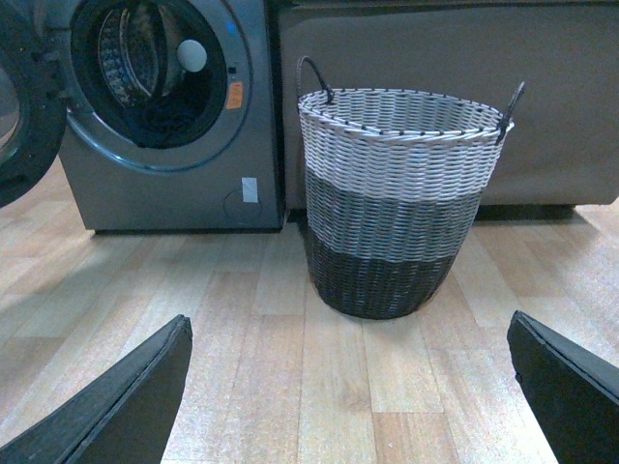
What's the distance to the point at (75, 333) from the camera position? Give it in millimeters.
approximately 810 millimeters
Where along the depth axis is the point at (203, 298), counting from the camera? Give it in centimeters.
approximately 90.1 centimeters
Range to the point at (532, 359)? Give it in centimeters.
approximately 8.8 centimeters
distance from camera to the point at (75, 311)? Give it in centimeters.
approximately 87.0 centimeters
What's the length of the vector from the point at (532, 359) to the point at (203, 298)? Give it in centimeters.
approximately 87.4 centimeters
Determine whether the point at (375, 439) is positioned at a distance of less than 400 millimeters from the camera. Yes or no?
no
